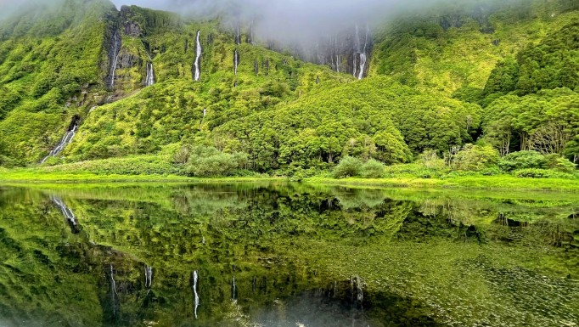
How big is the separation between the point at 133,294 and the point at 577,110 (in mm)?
91777

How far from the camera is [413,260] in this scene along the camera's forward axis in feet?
65.8

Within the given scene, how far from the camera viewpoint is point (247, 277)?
1717 centimetres

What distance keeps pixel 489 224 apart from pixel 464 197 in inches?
881

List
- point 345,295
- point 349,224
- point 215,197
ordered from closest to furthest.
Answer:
point 345,295
point 349,224
point 215,197

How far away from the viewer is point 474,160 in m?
74.1

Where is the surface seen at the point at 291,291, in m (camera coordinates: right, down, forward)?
(0.09, 5.41, 15.40)

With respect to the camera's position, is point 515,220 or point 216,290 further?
point 515,220

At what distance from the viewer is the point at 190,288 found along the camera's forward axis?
15.8 m

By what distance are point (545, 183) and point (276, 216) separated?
49.0 m

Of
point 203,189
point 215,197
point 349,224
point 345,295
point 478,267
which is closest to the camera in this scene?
point 345,295

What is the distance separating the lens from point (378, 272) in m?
17.9

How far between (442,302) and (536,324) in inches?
117

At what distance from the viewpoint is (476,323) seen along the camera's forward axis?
12.2 m

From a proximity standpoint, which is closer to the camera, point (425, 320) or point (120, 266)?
point (425, 320)

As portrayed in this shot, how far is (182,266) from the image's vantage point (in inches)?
754

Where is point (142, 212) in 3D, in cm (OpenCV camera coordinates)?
(-1564, 523, 3878)

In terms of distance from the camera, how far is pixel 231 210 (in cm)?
3997

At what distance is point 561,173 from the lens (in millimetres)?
61656

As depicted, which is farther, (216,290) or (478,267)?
(478,267)

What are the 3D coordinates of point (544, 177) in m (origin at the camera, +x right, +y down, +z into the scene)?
(43.57, 2.32, 62.38)

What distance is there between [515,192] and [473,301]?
5224cm

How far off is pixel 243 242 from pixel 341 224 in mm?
10170
